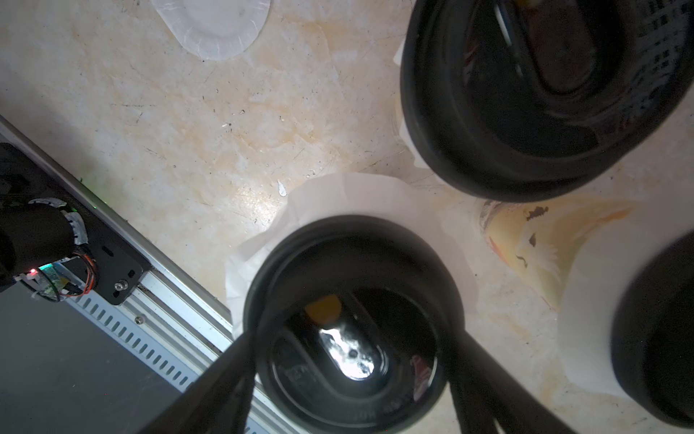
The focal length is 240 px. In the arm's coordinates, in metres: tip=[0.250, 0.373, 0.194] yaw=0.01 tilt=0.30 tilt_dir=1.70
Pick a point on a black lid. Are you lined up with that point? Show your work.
Black lid: pixel (353, 319)
Going straight down, the gripper lands at: (350, 351)
Error right in the image ~ 0.001 m
Error up in the image ~ 0.017 m
Image right, in the arm's axes = (cos(yaw), sin(yaw)) = (cos(0.01), sin(0.01)) = (1.000, 0.010)
Image up, in the arm's axes = (-sin(yaw), cos(yaw)) = (-0.010, 1.000)
Move = error right * image right + error up * image up = 0.001 * (1.000, 0.010) + 0.017 * (-0.010, 1.000) = (0.001, 0.017) m
Goal = tip + move = (0.250, 0.373) + (0.001, 0.017) = (0.251, 0.390) m
Length of the move = sqrt(0.001**2 + 0.017**2) = 0.017 m
Lined up (within 0.02 m)? 0.017 < 0.02, so yes
